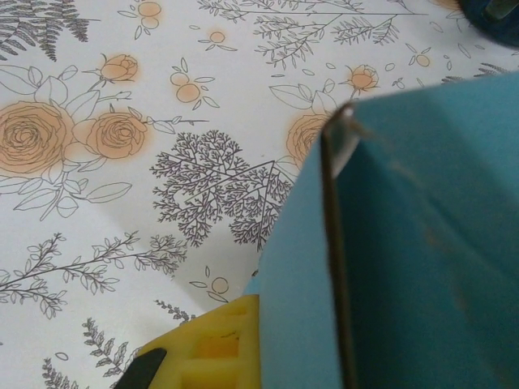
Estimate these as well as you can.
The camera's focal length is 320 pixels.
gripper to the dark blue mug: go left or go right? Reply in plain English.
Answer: For the dark blue mug, it's right.
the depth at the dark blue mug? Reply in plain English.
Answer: 0.193 m or so.
